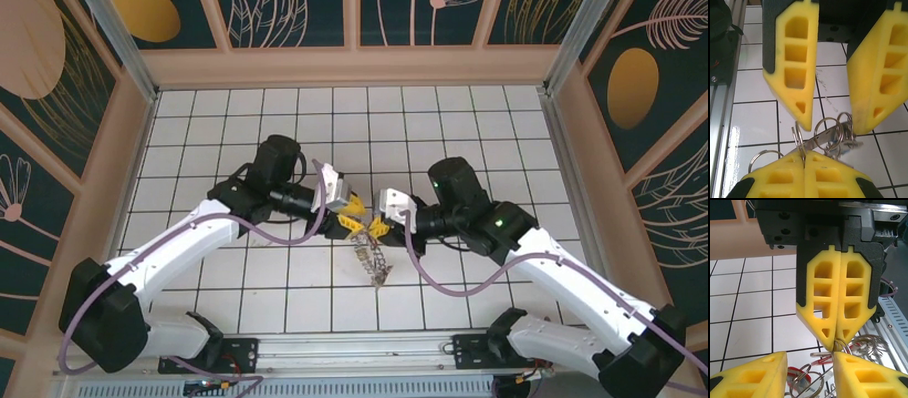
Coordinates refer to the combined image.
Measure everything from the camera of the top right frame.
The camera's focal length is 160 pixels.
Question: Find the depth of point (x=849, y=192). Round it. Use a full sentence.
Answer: The distance between the lens and point (x=849, y=192) is 2 inches.

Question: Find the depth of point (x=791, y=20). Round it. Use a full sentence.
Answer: The distance between the lens and point (x=791, y=20) is 3 inches.

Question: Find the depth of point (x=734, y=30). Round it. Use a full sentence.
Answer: The distance between the lens and point (x=734, y=30) is 19 inches.

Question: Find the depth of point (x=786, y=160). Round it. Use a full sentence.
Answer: The distance between the lens and point (x=786, y=160) is 3 inches.

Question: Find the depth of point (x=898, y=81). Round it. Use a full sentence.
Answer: The distance between the lens and point (x=898, y=81) is 3 inches.

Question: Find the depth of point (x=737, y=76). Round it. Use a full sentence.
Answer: The distance between the lens and point (x=737, y=76) is 16 inches.

